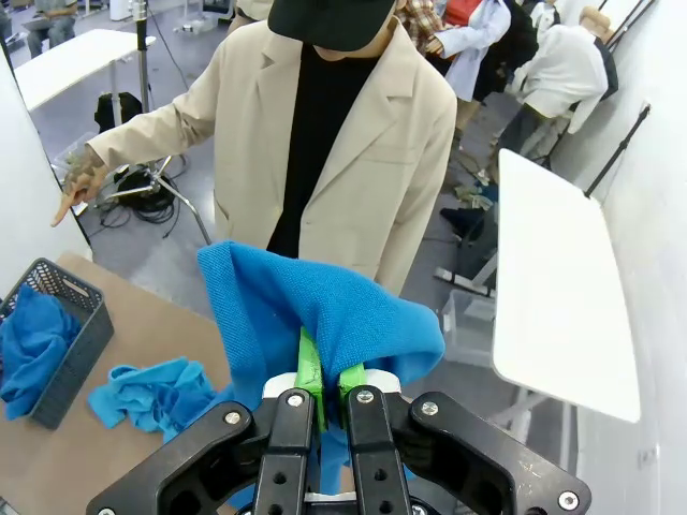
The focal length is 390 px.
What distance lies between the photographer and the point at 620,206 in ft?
6.740

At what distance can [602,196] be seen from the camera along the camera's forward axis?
230.6 centimetres

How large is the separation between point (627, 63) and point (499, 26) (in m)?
1.573

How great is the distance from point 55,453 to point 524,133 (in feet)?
10.976

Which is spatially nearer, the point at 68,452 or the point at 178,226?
the point at 68,452

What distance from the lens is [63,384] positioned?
57.3 cm

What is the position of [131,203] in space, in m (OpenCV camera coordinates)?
(-1.258, -0.374, 2.067)

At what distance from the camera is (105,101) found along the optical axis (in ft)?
6.757

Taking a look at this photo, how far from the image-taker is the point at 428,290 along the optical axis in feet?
7.325

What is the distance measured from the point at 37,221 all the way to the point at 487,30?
230.8 cm

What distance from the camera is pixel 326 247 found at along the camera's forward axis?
716 mm

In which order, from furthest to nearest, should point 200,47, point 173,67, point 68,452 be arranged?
1. point 200,47
2. point 173,67
3. point 68,452

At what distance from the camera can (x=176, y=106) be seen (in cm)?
73.0

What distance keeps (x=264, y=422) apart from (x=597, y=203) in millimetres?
2020

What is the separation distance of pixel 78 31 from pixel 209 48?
2.318 meters

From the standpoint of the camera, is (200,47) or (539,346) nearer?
(539,346)

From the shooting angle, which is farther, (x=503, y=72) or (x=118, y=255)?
(x=503, y=72)

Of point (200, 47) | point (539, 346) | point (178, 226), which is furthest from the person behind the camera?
point (200, 47)

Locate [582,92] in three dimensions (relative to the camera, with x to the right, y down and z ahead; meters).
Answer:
(1.721, -1.249, 2.239)

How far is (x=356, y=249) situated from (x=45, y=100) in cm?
160.7

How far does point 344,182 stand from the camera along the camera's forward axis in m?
0.629

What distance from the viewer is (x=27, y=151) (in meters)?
1.141

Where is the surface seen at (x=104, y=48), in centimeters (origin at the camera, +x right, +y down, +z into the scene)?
(-128.2, -116.9, 158.1)
